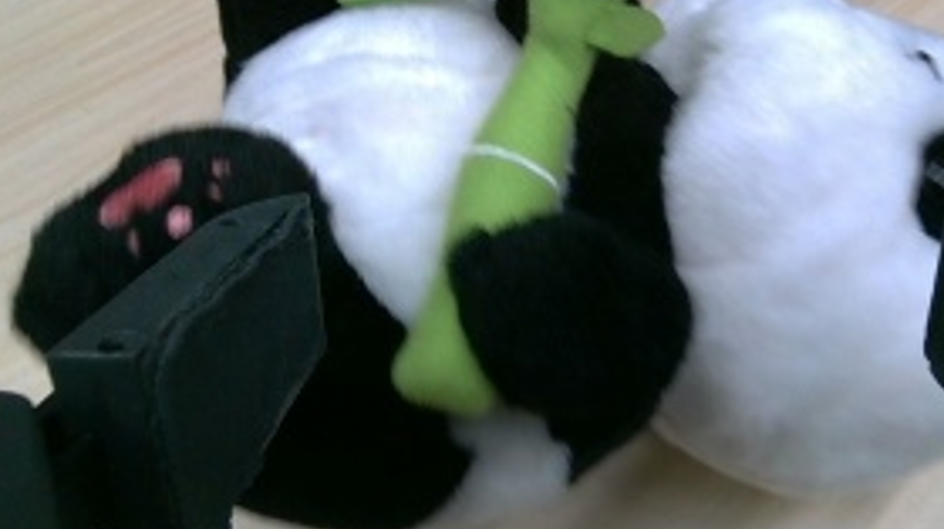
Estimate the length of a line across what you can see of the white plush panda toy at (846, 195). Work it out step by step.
Physical span: about 10.6 cm
Edge pixels: (841, 1), (854, 486)
Apparent span = sqrt((854 - 841)^2 + (486 - 1)^2) = 485 px
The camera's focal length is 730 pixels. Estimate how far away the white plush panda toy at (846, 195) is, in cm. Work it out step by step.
Depth = focal length * physical span / apparent span = 730 * 10.6 / 485 = 16.0 cm
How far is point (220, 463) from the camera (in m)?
0.07
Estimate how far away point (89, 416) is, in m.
0.06
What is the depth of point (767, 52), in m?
0.15
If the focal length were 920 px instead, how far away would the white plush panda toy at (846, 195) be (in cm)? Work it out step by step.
Depth = focal length * physical span / apparent span = 920 * 10.6 / 485 = 20.1 cm
